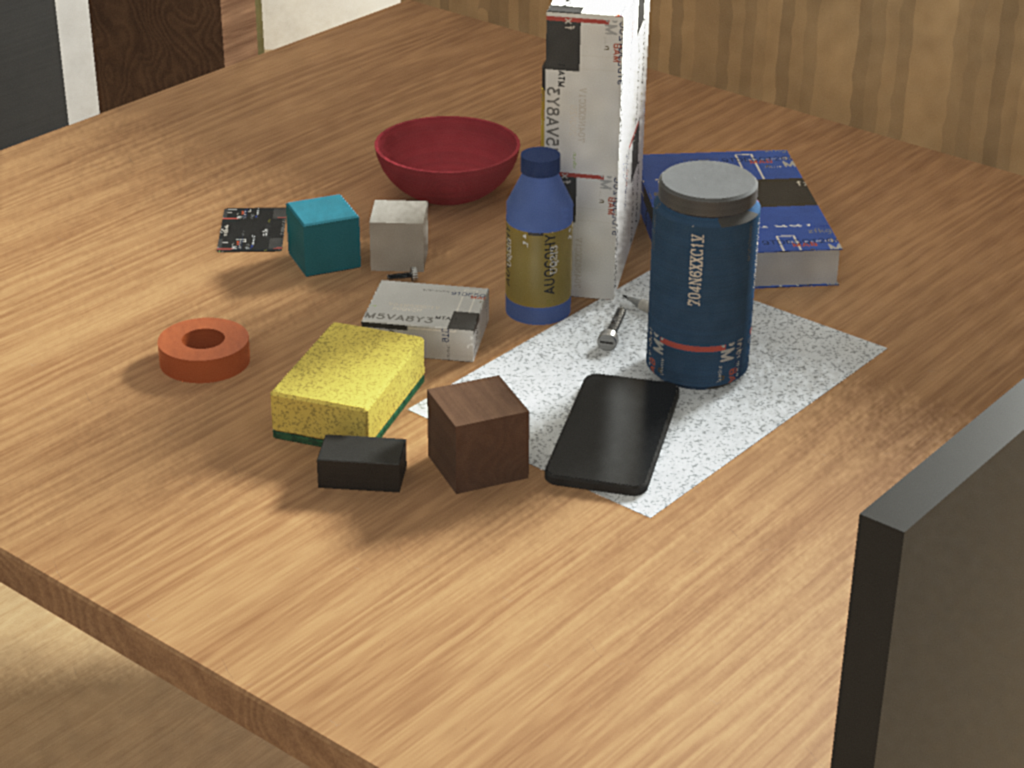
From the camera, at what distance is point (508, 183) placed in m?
1.748

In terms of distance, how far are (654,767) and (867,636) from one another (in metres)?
0.311

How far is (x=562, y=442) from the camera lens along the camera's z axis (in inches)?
53.10

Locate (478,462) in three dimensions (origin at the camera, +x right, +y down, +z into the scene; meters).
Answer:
(-0.022, 0.052, 1.301)

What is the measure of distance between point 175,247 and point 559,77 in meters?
0.373

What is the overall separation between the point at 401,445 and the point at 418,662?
0.681 feet

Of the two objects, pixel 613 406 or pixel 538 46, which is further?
pixel 538 46

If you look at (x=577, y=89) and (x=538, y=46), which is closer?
(x=577, y=89)

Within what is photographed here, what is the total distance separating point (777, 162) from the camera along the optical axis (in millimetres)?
1710

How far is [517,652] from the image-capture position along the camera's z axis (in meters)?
1.159

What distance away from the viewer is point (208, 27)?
333.2 cm

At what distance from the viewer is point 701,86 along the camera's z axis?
1.958 m

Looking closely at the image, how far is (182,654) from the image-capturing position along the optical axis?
115.6 cm

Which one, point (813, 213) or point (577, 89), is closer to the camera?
point (577, 89)

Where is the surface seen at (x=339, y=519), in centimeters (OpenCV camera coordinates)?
(-11.3, 8.9, 128.0)

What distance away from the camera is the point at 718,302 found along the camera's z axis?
1.388 m

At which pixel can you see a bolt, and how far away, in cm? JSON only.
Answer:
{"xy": [610, 334], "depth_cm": 147.2}

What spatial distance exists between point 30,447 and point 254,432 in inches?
6.06
